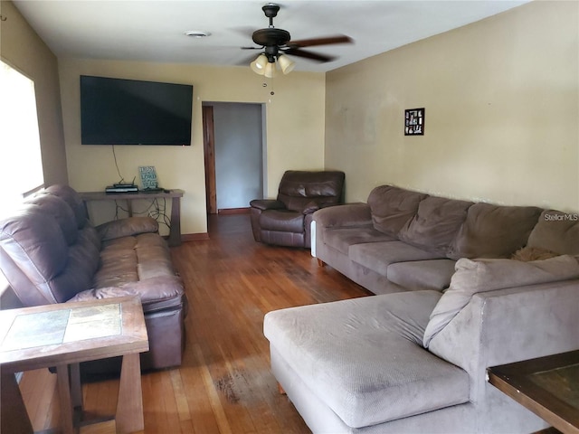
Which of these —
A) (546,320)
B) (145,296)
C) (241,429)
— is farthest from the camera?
(145,296)

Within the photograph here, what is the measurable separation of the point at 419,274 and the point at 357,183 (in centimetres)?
266

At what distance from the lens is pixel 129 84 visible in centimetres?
508

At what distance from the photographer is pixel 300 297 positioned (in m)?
3.74

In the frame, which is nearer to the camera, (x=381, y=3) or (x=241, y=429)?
(x=241, y=429)

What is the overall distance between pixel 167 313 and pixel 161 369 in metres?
0.37

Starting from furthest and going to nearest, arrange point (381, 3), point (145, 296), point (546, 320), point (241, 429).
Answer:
point (381, 3)
point (145, 296)
point (241, 429)
point (546, 320)

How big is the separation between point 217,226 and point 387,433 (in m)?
5.53

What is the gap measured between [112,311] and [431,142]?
331 cm

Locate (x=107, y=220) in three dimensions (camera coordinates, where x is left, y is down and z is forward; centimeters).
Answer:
(237, 4, 548)

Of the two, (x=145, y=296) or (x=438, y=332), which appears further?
(x=145, y=296)

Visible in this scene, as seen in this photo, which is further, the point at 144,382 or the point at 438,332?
the point at 144,382

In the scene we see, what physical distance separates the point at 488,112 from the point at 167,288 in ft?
9.35

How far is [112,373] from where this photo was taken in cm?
245

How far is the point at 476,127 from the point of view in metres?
3.59

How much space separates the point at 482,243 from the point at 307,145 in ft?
11.9

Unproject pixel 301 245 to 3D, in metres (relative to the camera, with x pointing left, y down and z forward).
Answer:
(-0.15, 0.35, 5.23)

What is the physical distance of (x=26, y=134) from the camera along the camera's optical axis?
362 cm

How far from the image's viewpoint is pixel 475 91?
3568mm

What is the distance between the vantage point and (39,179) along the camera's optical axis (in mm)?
3713

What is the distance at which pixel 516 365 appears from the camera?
1.67 meters

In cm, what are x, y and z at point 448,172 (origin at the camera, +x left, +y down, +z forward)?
(-149, -42, 394)

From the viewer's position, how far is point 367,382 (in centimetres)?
158
